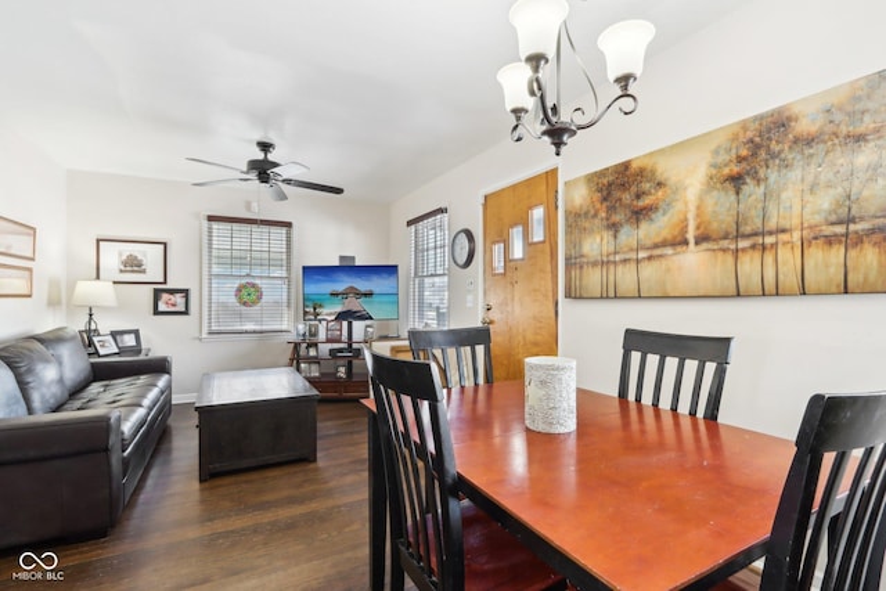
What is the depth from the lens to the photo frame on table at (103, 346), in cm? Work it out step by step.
Edge pixels: (92, 345), (117, 345)
Physical span across the view ≈ 24.8 cm
Span in the image = 117 - 92 = 25 px
Focal length ≈ 410 px
Depth = focal length × physical span / span in the image = 410 × 24.8 / 25 = 406.7 cm
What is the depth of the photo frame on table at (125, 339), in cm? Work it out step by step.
Edge pixels: (109, 333), (140, 333)
Physical span across the view ≈ 31.9 cm
Span in the image = 140 - 109 = 31 px
Depth = focal length × physical span / span in the image = 410 × 31.9 / 31 = 421.9 cm
